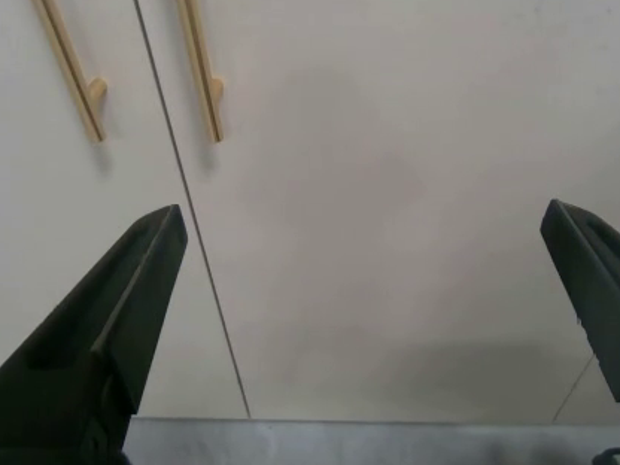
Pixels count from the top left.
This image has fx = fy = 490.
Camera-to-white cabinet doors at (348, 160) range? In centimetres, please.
About 33.2 centimeters.
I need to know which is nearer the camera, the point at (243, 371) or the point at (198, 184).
The point at (198, 184).
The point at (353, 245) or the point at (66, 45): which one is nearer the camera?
The point at (66, 45).
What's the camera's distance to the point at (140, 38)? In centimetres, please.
About 28.0 centimeters.
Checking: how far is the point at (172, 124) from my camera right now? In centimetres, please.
About 31.9 centimeters.
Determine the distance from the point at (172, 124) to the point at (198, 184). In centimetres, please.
About 5.0 centimeters.
